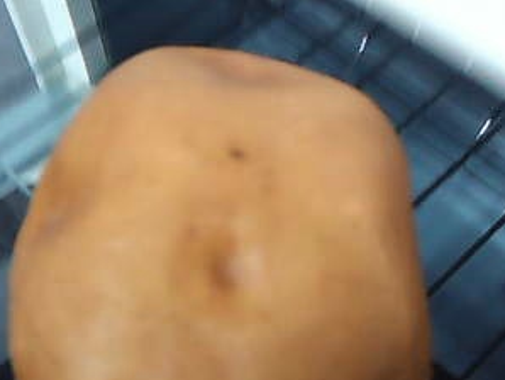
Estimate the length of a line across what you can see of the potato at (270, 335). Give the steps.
Physical size ≈ 5.3 cm
Opposite edges: (9, 335), (429, 335)
Apparent size = 429 - 9 = 420 px
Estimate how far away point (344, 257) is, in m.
0.089
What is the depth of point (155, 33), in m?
0.303
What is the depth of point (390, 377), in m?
0.091
